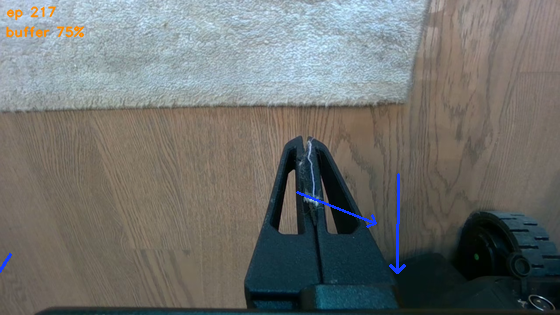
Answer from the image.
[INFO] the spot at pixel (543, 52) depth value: 38.6 centimetres.
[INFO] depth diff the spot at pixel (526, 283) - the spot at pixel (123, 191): -17.7 centimetres.
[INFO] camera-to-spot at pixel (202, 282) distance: 58.7 centimetres.
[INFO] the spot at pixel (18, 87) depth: 42.6 centimetres.
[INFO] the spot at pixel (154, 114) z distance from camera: 44.2 centimetres.
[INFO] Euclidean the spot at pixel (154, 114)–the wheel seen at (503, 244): 55.3 centimetres.
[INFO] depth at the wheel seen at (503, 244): 40.9 centimetres.
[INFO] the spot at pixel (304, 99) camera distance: 40.0 centimetres.
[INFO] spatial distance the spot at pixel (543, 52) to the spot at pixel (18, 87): 75.3 centimetres.
